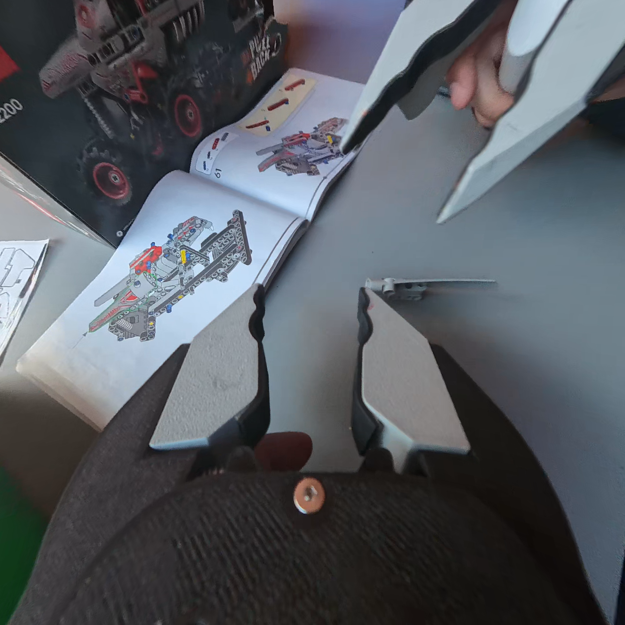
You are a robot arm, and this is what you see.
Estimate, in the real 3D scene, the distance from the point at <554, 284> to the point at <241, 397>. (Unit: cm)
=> Approximately 22.5 cm.
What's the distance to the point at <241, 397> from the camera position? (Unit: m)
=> Approximately 0.073 m.
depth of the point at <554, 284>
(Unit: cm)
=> Approximately 18.4 cm.
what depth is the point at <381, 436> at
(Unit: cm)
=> Approximately 6.8 cm.
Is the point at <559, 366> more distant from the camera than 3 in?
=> Yes.
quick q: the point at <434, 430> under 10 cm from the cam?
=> Yes.
